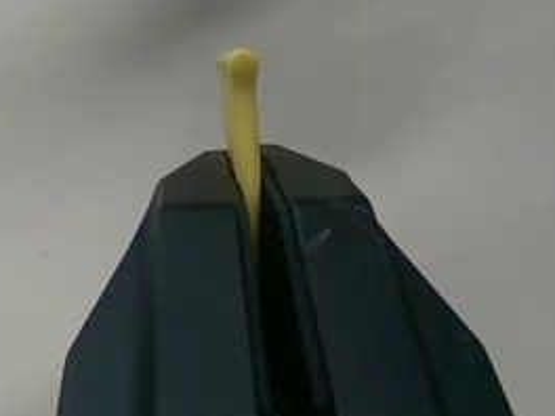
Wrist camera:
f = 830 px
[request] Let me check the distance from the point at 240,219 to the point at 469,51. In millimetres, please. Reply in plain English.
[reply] Best guess: 149 mm.
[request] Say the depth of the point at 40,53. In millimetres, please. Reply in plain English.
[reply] That's 244 mm.
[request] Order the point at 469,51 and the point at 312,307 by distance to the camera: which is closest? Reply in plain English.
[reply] The point at 312,307, by the look of it.
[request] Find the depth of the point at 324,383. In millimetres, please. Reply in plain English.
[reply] 65 mm.
